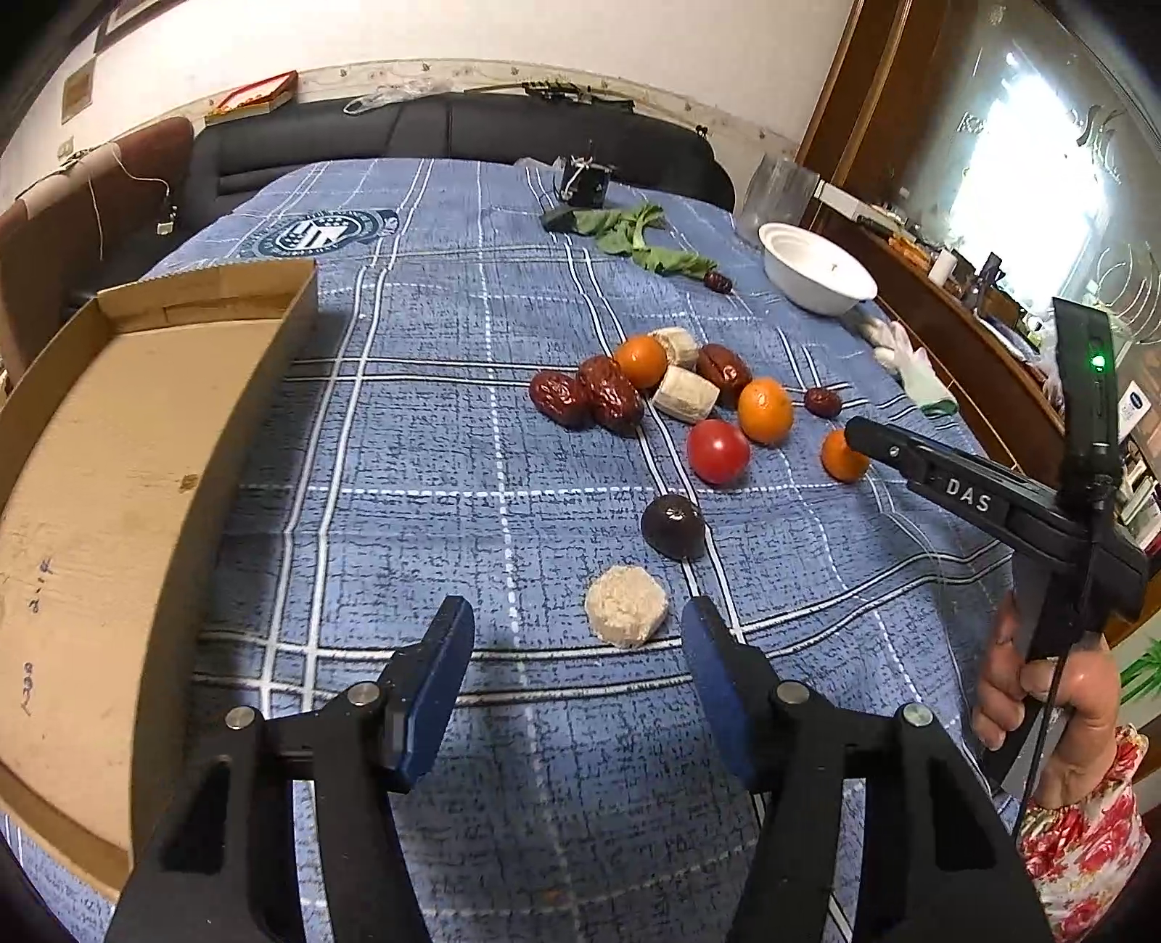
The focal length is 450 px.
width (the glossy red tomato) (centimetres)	3.1
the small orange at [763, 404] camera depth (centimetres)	22.0
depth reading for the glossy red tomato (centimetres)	19.5
